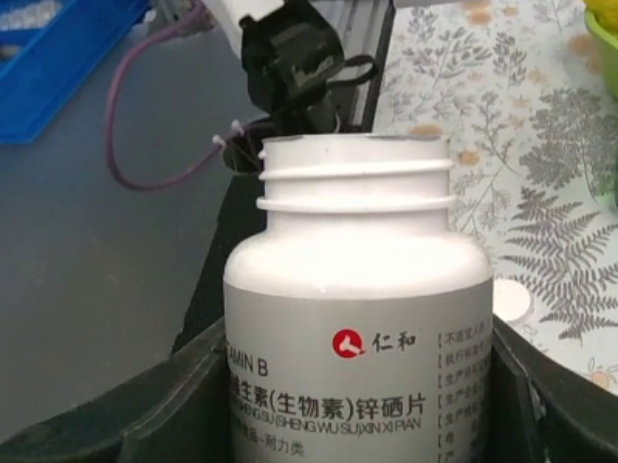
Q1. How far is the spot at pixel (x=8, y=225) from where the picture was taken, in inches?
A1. about 27 in

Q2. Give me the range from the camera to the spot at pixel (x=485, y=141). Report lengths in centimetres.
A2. about 58 cm

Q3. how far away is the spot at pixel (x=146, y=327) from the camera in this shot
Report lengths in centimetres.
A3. about 53 cm

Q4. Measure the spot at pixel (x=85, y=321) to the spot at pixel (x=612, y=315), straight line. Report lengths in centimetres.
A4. about 44 cm

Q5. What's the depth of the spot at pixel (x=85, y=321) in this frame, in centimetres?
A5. about 55 cm

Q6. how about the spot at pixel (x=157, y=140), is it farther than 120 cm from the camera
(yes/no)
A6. no

